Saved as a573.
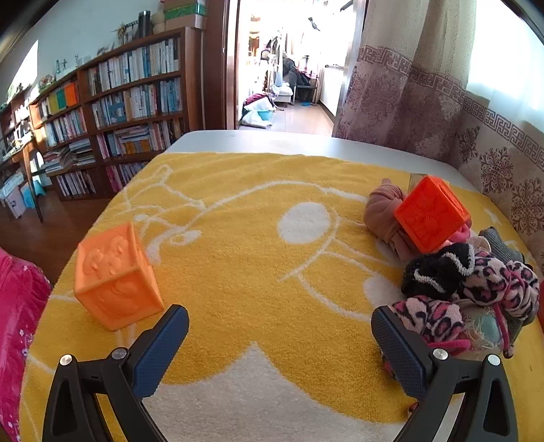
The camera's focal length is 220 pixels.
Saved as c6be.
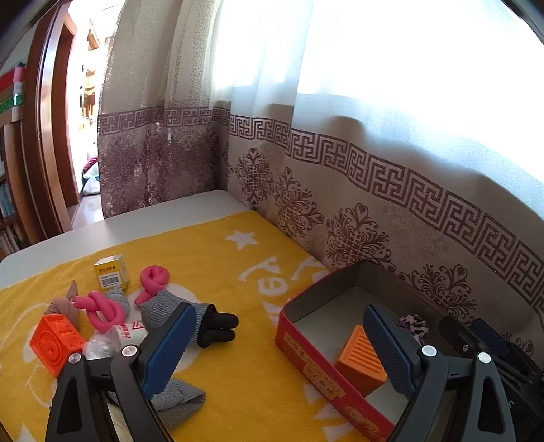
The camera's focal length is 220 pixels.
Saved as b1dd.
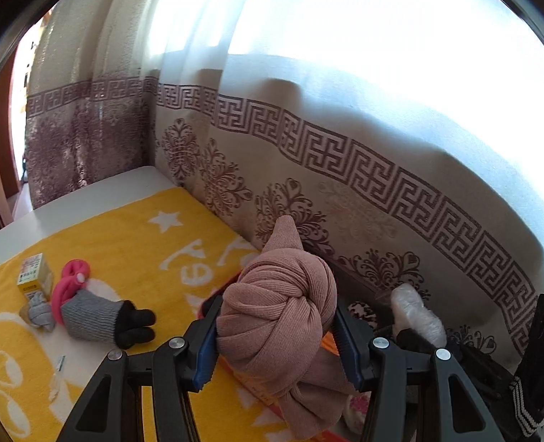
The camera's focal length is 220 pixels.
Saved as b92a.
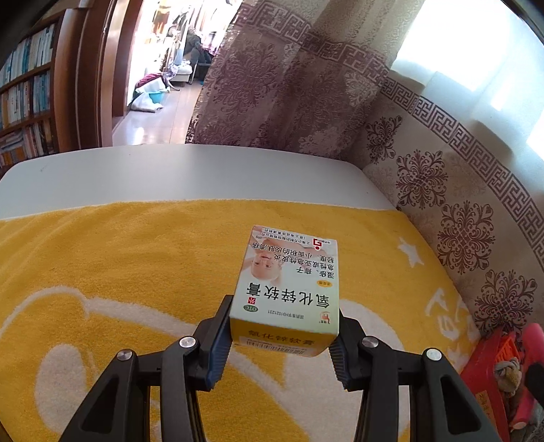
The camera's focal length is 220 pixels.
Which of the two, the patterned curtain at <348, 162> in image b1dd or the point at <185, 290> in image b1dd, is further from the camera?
It's the point at <185, 290> in image b1dd.
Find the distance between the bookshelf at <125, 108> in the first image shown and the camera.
That's 1026 millimetres.
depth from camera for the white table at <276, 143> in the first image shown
The depth is 433 millimetres.
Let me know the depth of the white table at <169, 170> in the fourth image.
That's 275 millimetres.
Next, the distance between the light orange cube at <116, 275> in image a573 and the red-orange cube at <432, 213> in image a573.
They're about 245 millimetres apart.
